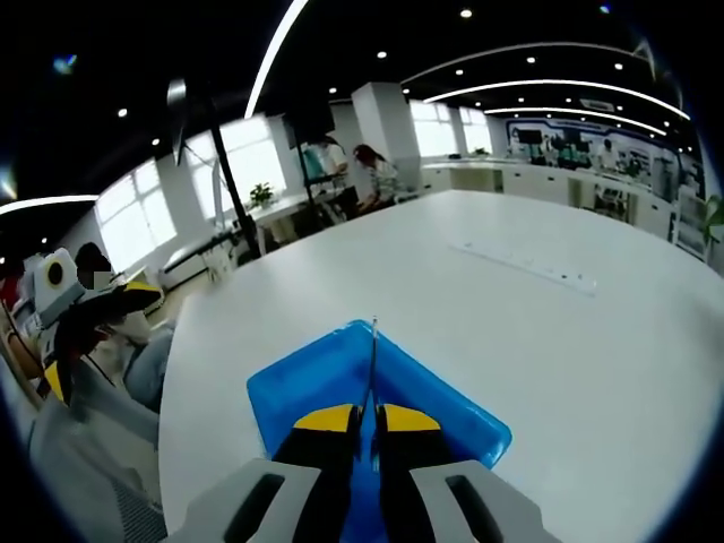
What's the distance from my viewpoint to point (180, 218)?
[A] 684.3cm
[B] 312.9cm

[B] 312.9cm

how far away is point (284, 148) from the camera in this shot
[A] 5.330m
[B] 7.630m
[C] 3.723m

[C] 3.723m

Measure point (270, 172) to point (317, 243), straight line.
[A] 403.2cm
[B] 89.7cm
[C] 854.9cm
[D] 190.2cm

[A] 403.2cm

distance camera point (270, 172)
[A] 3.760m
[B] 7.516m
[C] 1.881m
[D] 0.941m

[A] 3.760m

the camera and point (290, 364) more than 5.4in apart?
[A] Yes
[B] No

[A] Yes

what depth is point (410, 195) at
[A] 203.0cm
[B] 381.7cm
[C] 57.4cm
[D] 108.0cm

[A] 203.0cm

